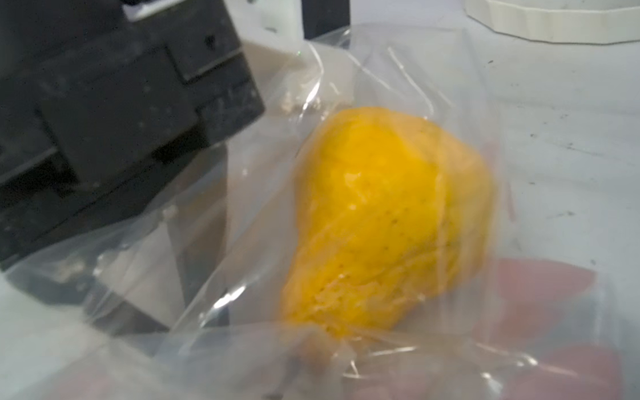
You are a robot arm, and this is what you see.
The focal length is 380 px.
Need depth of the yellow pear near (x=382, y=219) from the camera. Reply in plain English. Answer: About 11.2 cm.
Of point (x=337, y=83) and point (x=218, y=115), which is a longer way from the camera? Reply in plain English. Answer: It's point (x=337, y=83).
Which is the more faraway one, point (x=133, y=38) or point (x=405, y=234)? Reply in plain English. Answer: Point (x=405, y=234), by depth.
